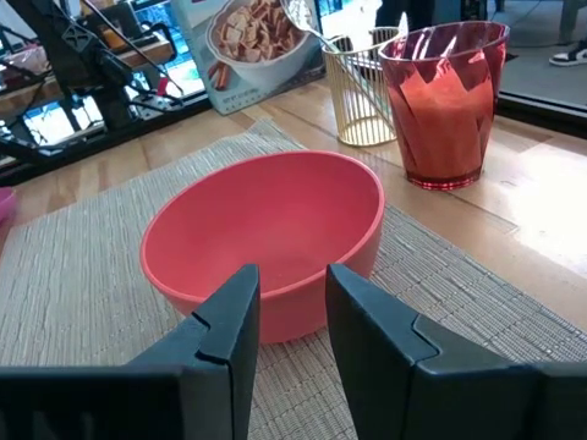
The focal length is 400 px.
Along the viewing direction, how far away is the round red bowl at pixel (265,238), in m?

0.298

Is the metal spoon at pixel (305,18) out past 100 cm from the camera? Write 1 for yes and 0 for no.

0

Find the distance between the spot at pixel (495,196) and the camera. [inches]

12.9

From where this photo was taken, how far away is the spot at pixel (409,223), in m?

0.325

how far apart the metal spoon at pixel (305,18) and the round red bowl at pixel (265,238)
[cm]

46.8

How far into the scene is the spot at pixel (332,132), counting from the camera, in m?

0.496

